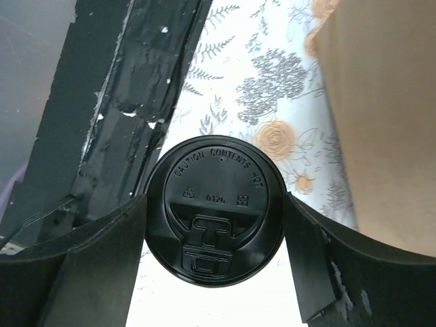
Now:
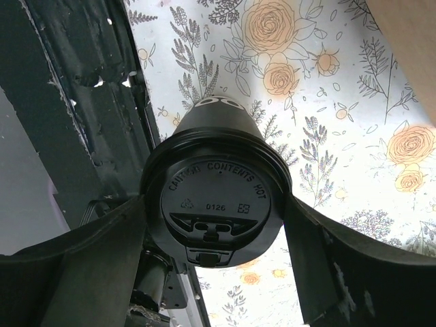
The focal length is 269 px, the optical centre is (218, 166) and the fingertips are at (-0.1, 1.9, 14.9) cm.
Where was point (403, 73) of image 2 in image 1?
[353, 217]
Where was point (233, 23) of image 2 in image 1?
[251, 125]
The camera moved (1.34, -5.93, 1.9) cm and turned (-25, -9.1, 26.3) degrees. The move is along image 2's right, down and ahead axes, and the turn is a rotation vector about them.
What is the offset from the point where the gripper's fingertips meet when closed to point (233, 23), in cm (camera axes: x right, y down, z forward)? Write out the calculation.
Same point in image 1: (251, 125)
Lens distortion: small
Without the rotation = (251, 125) rotated by (25, 9.1, -26.3) degrees = (248, -38)
Shift in y = -38 - 23 = -61 px
Pixels from centre = -38 - 166 = -204 px
Depth = (focal length × move down - pixels from centre × move ahead) / shift = (269 × (-5.93) - (-204) × 1.9) / (-61) = (-1595.17 - (-387.6)) / (-61) = -1207.57 / (-61) = 19.8 cm
Right of the camera = (x - centre x) × depth / focal length = (233 - 218) × 19.8 / 269 = 1.1 cm
Down from the camera = (y - centre y) × depth / focal length = (23 - 166) × 19.8 / 269 = -10.5 cm
Offset = (right, down, depth) - fingertips = (1.1, -10.5, 19.8) - (-0.1, 1.9, 14.9) = (1.2, -12.4, 4.9) cm
Is that point where the fingertips would close? no
